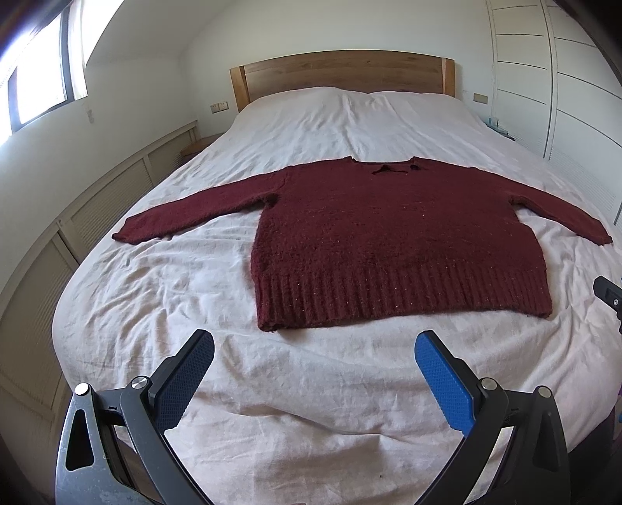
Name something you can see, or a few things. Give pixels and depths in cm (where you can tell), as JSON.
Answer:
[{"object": "wrinkled pale pink sheet", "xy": [311, 408], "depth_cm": 18.5}, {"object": "window", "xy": [35, 78]}, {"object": "wooden headboard", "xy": [342, 72], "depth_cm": 129.3}, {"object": "dark red knitted sweater", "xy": [389, 241], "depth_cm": 31.0}]

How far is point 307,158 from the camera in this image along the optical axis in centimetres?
61.2

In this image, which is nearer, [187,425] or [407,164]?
[187,425]

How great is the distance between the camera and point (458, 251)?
11.27 inches

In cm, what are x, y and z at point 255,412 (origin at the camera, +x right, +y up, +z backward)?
(-5.3, -13.7, -18.4)

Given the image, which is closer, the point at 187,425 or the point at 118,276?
the point at 187,425

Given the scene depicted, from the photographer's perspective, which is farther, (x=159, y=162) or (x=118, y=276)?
(x=159, y=162)

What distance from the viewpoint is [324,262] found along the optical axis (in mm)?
297

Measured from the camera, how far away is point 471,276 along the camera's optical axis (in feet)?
0.854

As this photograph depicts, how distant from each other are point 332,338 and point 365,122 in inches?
38.31

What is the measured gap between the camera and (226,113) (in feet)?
5.069

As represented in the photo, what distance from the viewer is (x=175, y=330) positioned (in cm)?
25.3

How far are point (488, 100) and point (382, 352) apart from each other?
2.308 meters

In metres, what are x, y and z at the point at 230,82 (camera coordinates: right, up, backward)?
(-0.627, 1.365, -1.362)

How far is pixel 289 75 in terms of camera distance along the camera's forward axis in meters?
1.318

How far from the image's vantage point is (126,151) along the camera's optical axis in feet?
3.430

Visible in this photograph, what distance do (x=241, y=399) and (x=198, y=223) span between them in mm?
344

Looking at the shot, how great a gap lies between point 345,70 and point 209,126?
3.816ft
